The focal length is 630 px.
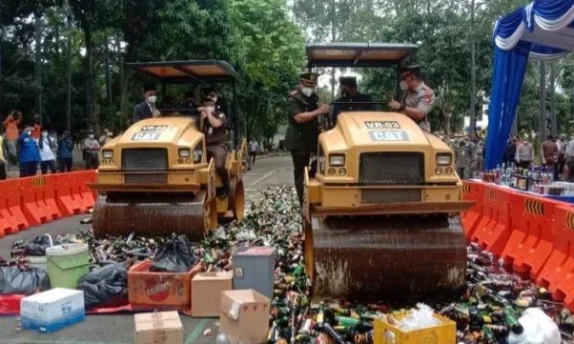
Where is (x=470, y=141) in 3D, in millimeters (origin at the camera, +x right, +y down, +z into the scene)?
(6366, -1058, 21871)

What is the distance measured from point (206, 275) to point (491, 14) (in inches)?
1015

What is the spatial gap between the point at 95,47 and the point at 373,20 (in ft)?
58.4

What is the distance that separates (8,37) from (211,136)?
3184cm

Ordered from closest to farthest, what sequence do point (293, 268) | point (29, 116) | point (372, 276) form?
point (372, 276) → point (293, 268) → point (29, 116)

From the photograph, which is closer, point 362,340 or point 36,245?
point 362,340

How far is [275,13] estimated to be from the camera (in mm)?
32403

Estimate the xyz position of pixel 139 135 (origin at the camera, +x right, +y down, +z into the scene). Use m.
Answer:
(-2.09, -0.51, 8.93)

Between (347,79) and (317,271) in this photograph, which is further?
(347,79)

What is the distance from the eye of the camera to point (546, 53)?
55.9ft

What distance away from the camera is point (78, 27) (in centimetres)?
2112

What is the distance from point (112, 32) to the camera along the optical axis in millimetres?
23356

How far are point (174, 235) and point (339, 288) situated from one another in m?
3.08

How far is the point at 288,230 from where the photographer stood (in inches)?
385

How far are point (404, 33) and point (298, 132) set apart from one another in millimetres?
23333

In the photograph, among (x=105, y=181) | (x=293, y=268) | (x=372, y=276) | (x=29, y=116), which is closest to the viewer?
(x=372, y=276)

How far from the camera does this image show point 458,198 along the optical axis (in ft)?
20.3

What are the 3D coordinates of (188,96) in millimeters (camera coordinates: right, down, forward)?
(-1666, -1272, 10620)

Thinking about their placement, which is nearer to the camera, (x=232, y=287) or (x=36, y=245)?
(x=232, y=287)

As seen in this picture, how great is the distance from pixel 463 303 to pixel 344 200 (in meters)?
1.49

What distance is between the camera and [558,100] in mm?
45013

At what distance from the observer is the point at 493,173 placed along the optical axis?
40.2 feet

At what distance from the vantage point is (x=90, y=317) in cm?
599
